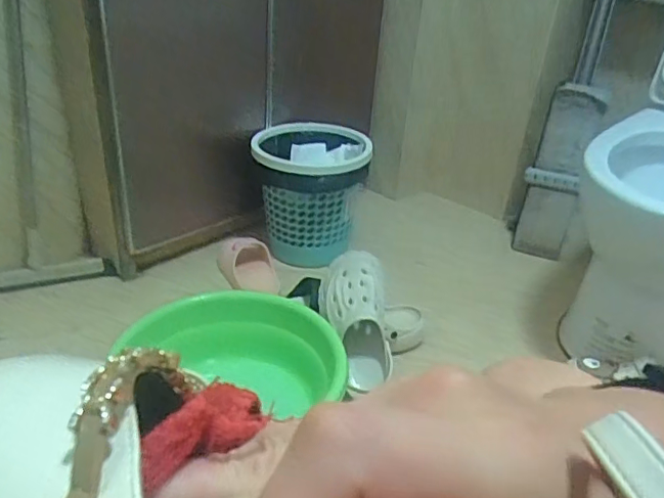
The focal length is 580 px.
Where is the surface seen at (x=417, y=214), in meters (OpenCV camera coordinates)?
(0.217, -0.088, 1.470)

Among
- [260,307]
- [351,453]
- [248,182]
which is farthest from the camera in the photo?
[248,182]

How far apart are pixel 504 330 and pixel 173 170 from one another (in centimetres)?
77.6

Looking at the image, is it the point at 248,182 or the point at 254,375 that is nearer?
the point at 254,375

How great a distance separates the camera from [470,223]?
1.484 meters

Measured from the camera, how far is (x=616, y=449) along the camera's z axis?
4.29 inches

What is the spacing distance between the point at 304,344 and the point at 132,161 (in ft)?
1.924

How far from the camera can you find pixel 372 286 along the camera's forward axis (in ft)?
3.304

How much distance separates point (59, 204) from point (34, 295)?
19.6 cm

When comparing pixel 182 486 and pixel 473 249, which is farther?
pixel 473 249

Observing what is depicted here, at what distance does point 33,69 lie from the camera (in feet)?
3.498

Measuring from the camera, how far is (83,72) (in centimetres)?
104.4

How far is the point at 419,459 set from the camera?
0.349ft

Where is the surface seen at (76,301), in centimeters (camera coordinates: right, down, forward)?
(-51.9, 10.6, 115.2)

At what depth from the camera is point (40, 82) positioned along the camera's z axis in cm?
108.1

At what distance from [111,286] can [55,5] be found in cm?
54.6

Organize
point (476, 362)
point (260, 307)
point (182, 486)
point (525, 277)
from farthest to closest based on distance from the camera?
point (525, 277) → point (476, 362) → point (260, 307) → point (182, 486)

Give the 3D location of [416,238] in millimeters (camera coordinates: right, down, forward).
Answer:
(204, -24, 1394)

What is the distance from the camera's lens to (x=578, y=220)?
138.7 cm

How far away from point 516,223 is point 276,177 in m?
0.640

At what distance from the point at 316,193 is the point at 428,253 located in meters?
0.331

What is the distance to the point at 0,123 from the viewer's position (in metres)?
1.068

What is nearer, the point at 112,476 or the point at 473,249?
the point at 112,476
